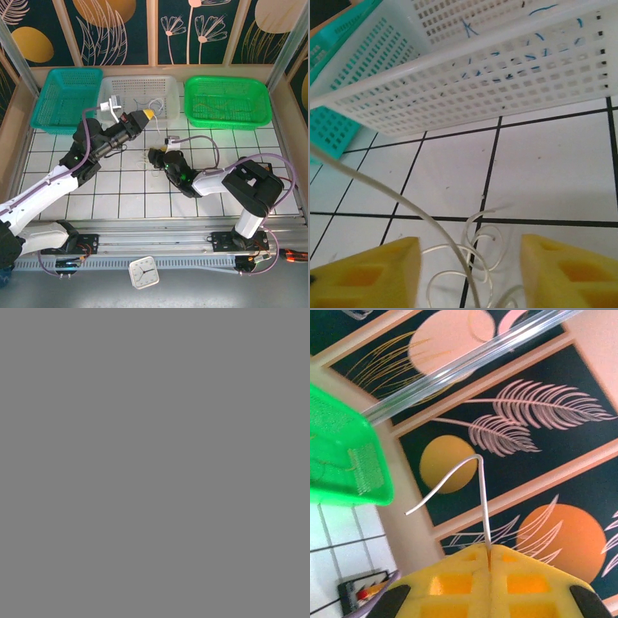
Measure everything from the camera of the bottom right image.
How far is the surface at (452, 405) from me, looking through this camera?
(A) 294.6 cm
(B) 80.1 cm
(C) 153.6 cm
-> B
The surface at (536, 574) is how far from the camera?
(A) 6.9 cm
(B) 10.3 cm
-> A
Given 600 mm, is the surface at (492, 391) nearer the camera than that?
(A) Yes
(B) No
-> B
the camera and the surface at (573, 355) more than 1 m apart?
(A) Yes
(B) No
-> B
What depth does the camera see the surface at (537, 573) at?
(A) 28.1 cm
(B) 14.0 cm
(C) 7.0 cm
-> C
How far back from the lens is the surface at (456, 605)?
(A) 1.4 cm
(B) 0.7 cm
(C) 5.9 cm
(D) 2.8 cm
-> C
